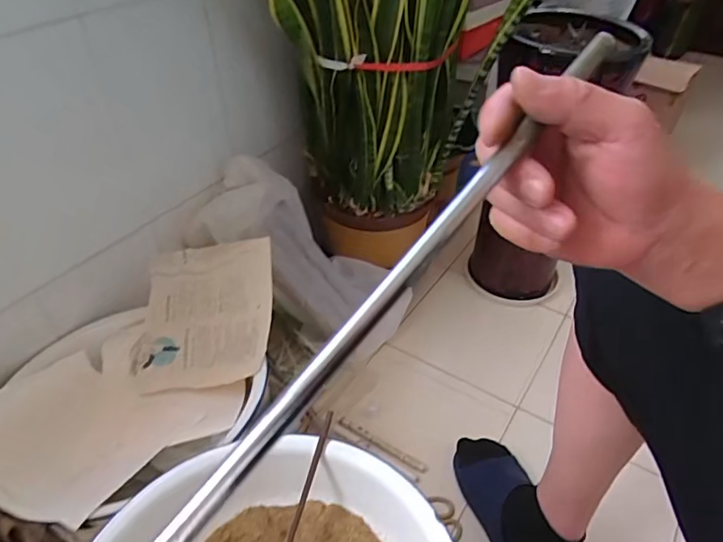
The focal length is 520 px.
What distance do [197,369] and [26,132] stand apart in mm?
371

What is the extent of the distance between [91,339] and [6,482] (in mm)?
244

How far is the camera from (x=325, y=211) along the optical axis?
1047 millimetres

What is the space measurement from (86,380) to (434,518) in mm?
545

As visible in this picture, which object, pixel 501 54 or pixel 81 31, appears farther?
pixel 501 54

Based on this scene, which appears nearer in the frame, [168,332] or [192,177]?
[168,332]

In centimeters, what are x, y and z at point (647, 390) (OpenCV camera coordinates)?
(30.1, 12.5, 52.9)

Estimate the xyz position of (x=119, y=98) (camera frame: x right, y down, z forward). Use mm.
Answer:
(-352, -250, 786)

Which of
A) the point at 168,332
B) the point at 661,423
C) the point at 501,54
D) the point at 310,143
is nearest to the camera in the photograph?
the point at 661,423

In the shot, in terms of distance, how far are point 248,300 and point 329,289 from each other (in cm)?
28.9

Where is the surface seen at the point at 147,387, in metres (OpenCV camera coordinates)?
(-0.302, 0.165, 0.734)

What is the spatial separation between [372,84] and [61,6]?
16.50 inches

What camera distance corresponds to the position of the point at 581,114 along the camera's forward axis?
266 mm

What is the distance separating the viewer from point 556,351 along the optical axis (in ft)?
3.38

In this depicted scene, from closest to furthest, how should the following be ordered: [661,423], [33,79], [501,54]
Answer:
[661,423]
[33,79]
[501,54]

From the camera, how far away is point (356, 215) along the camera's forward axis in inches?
40.77

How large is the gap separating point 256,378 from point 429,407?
42.8 cm

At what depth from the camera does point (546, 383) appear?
99.8 centimetres

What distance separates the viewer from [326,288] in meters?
1.04

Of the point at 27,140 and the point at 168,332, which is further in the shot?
the point at 168,332

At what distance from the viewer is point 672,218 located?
0.29 m

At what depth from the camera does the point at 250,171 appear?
0.93m

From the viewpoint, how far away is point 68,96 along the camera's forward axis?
719 millimetres
